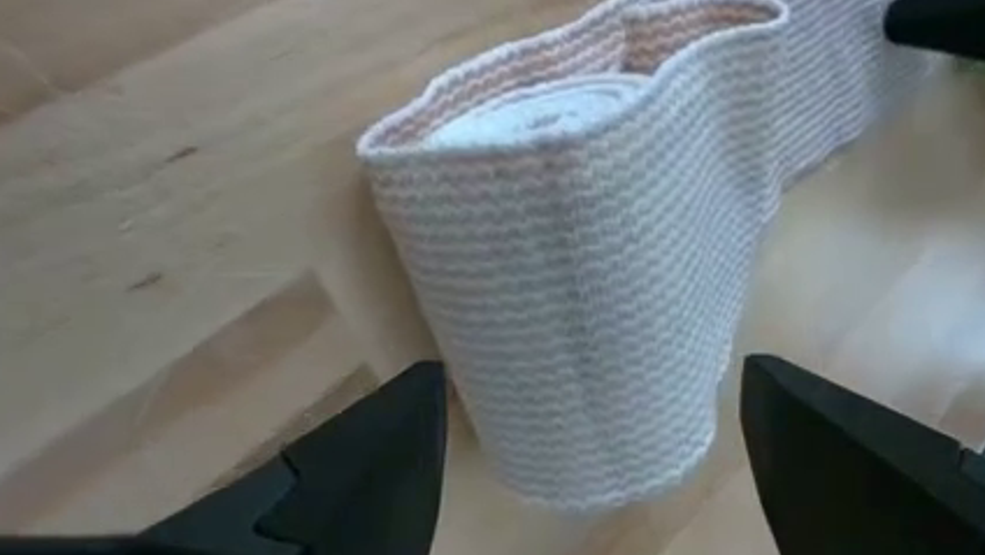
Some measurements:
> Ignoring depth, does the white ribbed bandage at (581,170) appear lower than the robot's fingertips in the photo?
no
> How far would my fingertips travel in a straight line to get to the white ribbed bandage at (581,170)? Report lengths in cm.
about 3.6 cm
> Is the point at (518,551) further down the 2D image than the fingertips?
yes
